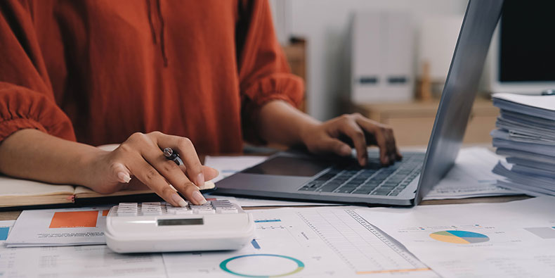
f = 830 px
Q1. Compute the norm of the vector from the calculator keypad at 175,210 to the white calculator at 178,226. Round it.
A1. 5 centimetres

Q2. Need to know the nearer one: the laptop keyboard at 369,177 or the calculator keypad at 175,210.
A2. the calculator keypad

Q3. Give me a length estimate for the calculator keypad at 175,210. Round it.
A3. 12 centimetres

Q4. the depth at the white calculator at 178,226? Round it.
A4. 79 centimetres

